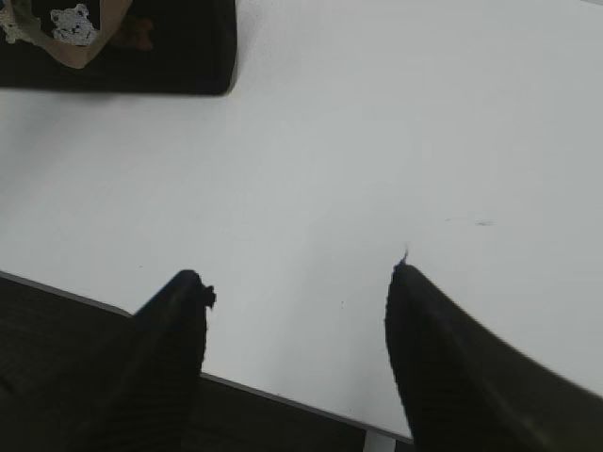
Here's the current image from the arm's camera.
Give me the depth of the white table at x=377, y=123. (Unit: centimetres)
approx. 44.2 cm
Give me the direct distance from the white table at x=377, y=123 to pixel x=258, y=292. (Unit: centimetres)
approx. 20.3 cm
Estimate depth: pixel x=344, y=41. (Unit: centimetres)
approx. 50.4 cm
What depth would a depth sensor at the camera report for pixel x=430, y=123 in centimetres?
approx. 44.6 cm
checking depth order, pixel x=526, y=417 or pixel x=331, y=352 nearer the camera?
pixel x=526, y=417
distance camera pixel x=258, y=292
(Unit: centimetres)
approx. 34.5 cm
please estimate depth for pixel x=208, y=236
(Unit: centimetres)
approx. 36.7 cm
